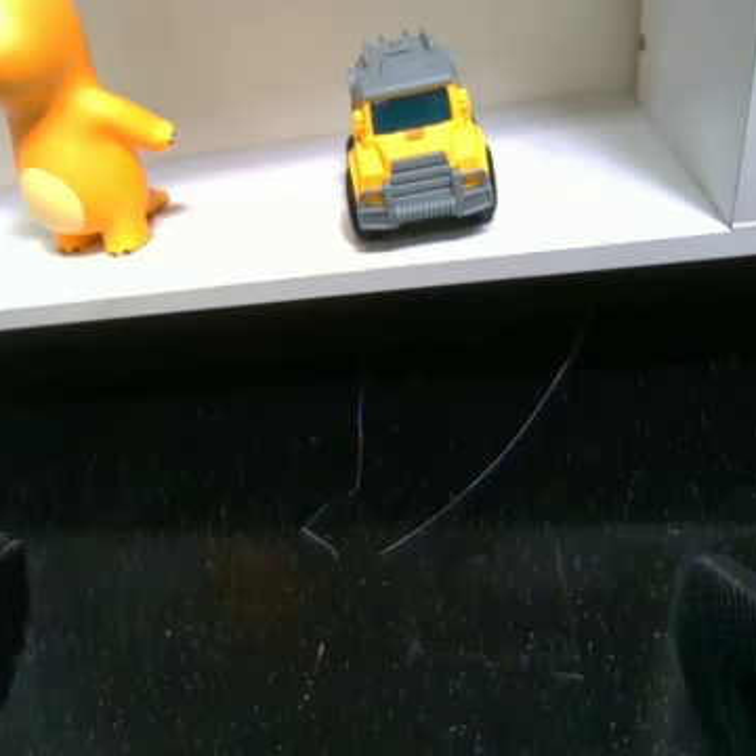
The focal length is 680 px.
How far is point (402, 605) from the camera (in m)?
0.26
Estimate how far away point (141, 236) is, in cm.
36.5
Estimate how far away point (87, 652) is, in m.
0.27
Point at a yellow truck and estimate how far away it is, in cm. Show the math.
Location: (418, 137)
Edges: (349, 141), (476, 124)
Span in the image = sqrt((476 - 349)**2 + (141 - 124)**2) = 128 px
Real span ~ 5.3 cm
Distance from the camera = focal length * real span / span in the image = 680 * 5.3 / 128 = 28.2 cm
